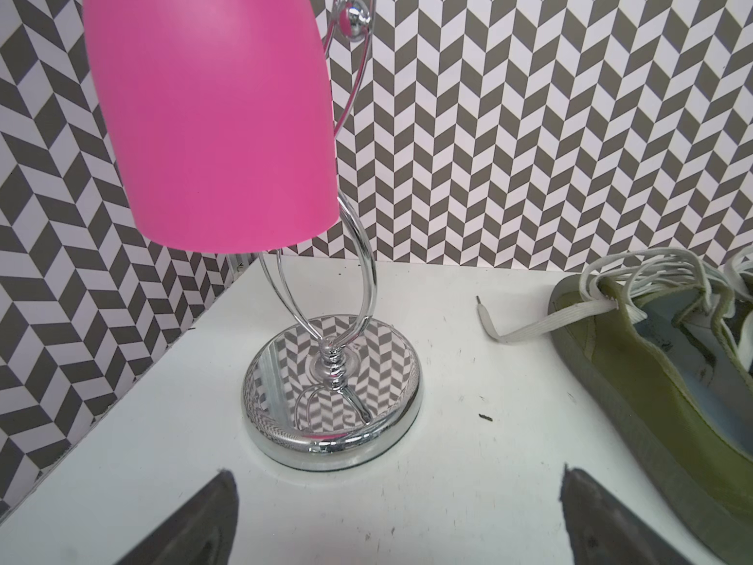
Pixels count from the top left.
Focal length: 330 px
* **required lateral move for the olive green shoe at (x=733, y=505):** Right.
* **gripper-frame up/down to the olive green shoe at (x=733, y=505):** Down 10.0 cm.
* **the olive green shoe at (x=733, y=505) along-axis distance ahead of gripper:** 4.8 cm.
